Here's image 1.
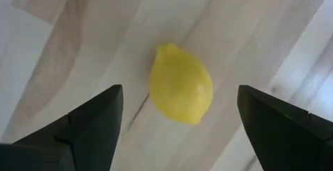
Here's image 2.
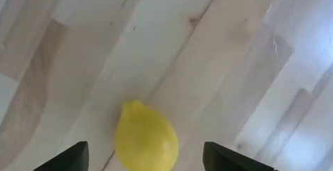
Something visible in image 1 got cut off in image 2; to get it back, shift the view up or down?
down
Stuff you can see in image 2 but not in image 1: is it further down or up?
up
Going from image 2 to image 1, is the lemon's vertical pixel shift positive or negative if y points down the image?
negative
